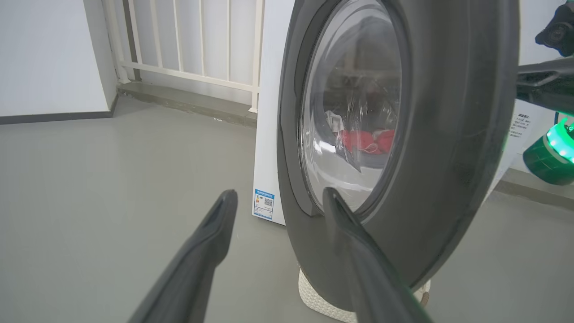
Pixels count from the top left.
### camera to pixel (171, 106) distance pls
I need it in centimeters. Round it.
140 cm

### Please tell me whether pixel (263, 301) or pixel (67, 104) is farther from the camera.
Pixel (67, 104)

### Distance of the white railing located at (202, 42) from camera < 190 cm? (Y/N)
Y

### Say the depth of pixel (122, 56). I need it in centimeters. Round it.
134 cm

### What depth would a depth sensor at the camera report for pixel (83, 85) in centimeters? Round it.
107 cm

### What's the range from the camera to pixel (194, 33) in centimeters? Round it.
121 cm

### What's the distance to pixel (487, 281) from the camera position in centimeters? Round it.
71 cm

